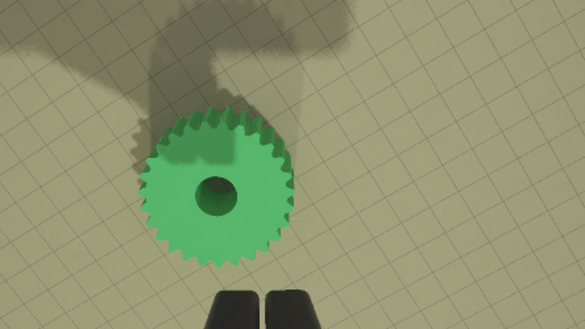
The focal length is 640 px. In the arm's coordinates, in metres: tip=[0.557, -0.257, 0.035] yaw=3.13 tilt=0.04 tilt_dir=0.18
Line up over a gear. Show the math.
Gear: pixel (206, 209)
Where the gripper would land: (269, 211)
Gap right in the picture ≈ -0.018 m
Gap up in the picture ≈ -0.001 m
Picture right, in the arm's axes = (cos(yaw), sin(yaw)) = (cos(3.13), sin(3.13)) = (-1.000, 0.012)
Picture up, in the arm's axes = (-sin(yaw), cos(yaw)) = (-0.012, -1.000)
Move = gap right × picture right + gap up × picture up = -0.018 × (-1.000, 0.012) + (-0.001) × (-0.012, -1.000) = (0.018, 0.001) m
Target = tip + move = (0.557, -0.257) + (0.018, 0.001) = (0.575, -0.256) m
Distance to move = √(0.018² + 0.001²) = 0.018 m
Lined up to begin with (within 0.02 m)? 0.018 < 0.02, so yes
